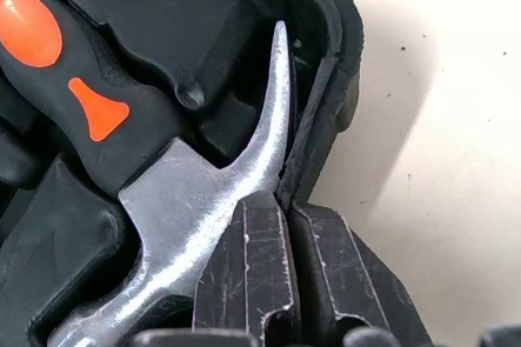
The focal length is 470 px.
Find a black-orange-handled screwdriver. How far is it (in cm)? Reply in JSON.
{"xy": [118, 120], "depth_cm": 11.3}
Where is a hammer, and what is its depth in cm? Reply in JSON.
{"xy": [178, 199], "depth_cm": 11.0}
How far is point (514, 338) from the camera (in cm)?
5.8
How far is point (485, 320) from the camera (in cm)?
11.3
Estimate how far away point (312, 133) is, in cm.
10.2
